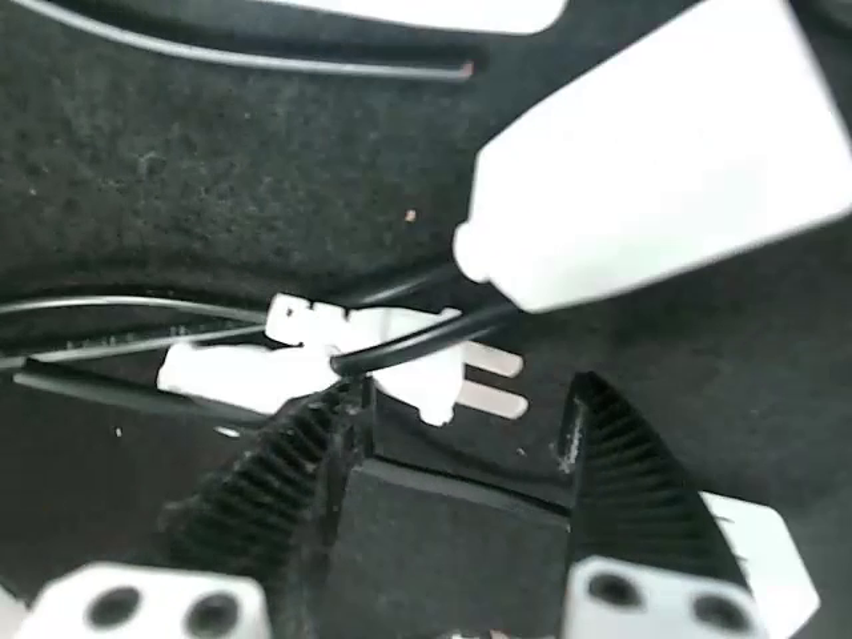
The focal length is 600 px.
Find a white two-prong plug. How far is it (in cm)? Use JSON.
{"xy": [420, 385], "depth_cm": 12.7}
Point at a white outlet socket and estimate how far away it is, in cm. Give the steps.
Location: (667, 173)
Edge pixels: (604, 63), (677, 271)
Size in pixels = sqrt((677 - 604)^2 + (271 - 63)^2) = 220 px
Physical size ≈ 3.0 cm
Distance = focal length * physical size / size in pixels = 600 * 3.0 / 220 = 8.2 cm
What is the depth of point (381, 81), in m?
0.100
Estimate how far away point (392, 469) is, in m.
0.160
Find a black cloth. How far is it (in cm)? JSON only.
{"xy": [159, 173], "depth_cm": 11.0}
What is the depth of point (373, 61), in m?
0.098
